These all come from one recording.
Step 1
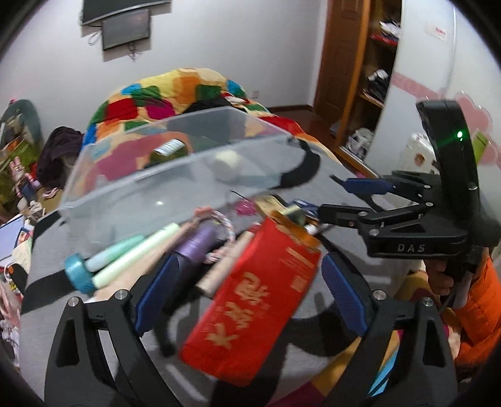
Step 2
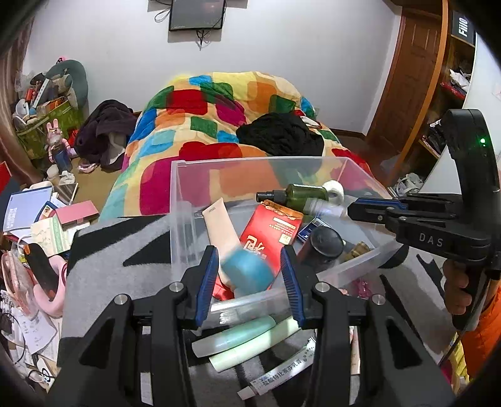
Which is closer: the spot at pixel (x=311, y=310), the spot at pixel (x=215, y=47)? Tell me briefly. The nearer one is the spot at pixel (x=311, y=310).
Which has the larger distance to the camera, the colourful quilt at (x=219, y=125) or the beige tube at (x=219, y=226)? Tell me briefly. That's the colourful quilt.
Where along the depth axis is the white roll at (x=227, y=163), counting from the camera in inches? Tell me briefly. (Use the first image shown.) 7.4 in from the camera.
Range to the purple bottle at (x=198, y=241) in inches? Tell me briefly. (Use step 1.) It's 6.1 in away.
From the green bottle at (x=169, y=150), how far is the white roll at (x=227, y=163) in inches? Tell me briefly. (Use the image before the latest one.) Around 4.7 in, point to point.
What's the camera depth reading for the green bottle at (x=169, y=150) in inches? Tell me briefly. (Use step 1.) 10.0 in from the camera.
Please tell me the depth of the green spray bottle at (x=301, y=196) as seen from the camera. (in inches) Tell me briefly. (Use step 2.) The depth is 9.5 in.
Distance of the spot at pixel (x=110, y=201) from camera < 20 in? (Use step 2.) Yes
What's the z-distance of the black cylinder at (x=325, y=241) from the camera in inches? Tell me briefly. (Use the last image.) It's roughly 4.6 in from the lens.
